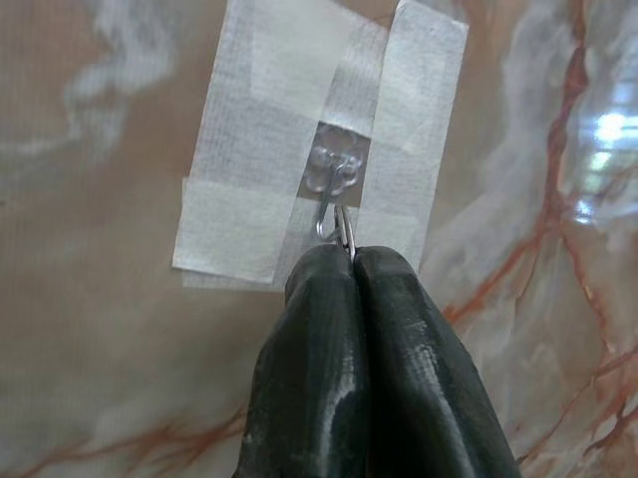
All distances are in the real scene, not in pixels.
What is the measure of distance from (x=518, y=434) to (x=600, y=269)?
11.3 centimetres

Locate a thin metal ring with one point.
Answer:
(346, 234)

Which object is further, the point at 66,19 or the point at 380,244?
the point at 380,244

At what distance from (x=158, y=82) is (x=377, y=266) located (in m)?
0.069

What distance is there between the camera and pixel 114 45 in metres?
0.092

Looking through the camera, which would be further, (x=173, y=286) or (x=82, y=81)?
(x=173, y=286)

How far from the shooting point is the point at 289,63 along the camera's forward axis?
0.109m

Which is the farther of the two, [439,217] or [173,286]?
[439,217]

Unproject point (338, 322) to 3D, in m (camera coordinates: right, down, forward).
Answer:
(0.004, 0.014, 0.061)

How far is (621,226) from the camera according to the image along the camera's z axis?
0.224 m

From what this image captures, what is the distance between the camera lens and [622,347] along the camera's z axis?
281 millimetres

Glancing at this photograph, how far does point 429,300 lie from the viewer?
7.2cm

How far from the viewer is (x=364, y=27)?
11.6cm

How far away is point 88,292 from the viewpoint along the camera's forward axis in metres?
0.105

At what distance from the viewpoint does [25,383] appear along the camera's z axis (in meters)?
0.105

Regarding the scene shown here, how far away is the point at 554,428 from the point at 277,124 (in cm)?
28.7

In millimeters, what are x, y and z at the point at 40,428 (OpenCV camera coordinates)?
(-75, 54, 110)

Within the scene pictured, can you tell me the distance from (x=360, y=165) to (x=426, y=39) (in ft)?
0.147
